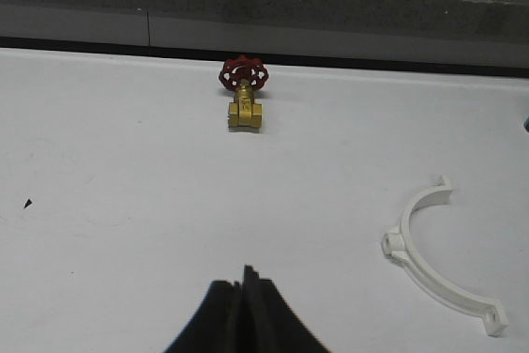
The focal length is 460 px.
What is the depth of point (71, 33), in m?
0.53
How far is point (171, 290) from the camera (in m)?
0.35
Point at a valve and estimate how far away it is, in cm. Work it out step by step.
Position in the image: (244, 75)
Endpoints: (239, 126), (244, 56)
Apparent span = √((244 − 239)² + (126 − 56)²) = 70 px
Real span ≈ 7.4 cm
Distance from the camera = focal length × real span / apparent span = 460 × 7.4 / 70 = 48.6 cm
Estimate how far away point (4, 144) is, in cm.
43.4
